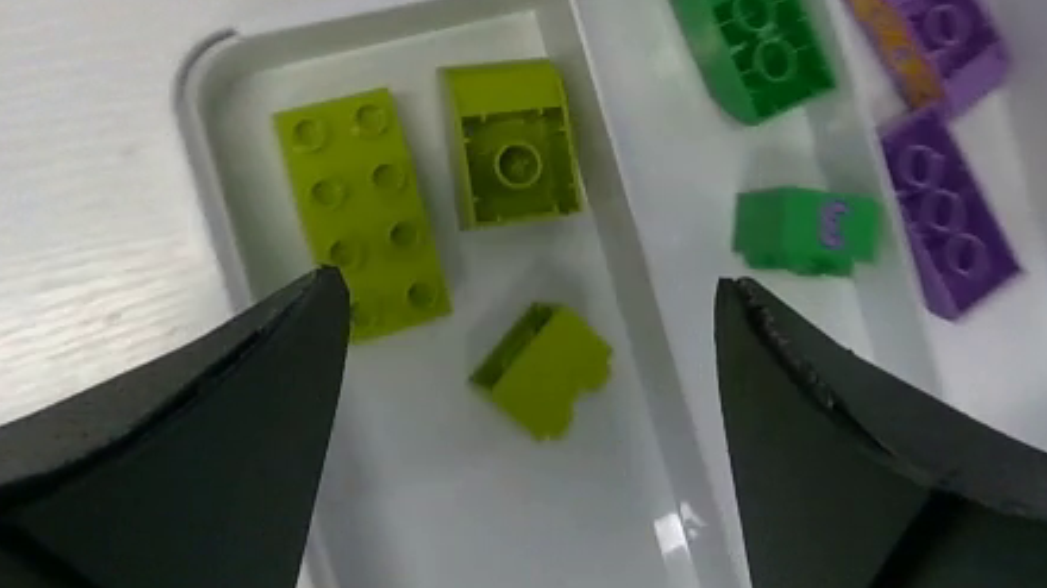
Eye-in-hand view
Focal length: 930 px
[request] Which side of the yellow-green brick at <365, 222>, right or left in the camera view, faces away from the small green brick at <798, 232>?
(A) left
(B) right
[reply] A
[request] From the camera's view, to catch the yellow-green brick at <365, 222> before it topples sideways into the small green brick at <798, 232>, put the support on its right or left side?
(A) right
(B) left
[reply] A
